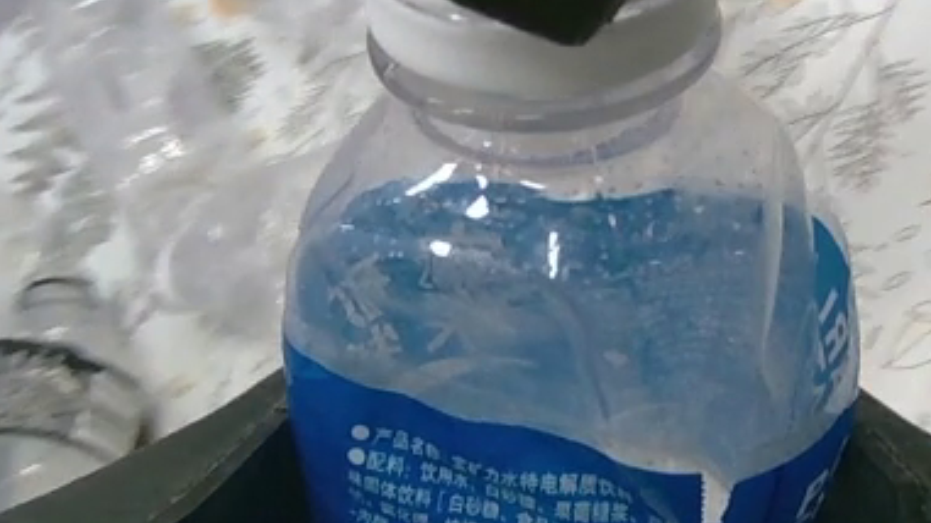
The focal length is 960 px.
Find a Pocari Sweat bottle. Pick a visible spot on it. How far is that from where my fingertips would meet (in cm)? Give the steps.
Where the fingertips would meet: pixel (570, 367), depth ≈ 14.9 cm
Pocari Sweat bottle: pixel (575, 358), depth ≈ 9.0 cm
Ahead = object depth - fingertip depth = 9.0 - 14.9 = -5.9 cm
Right of the fingertips ≈ 0.1 cm
Down from the fingertips ≈ -0.8 cm
Straight-line distance = √(ahead² + right² + down²) = √((-5.9)² + 0.1² + (-0.8)²) = 6.0 cm
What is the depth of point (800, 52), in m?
0.330
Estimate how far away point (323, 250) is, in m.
0.097
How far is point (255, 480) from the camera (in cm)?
10.0
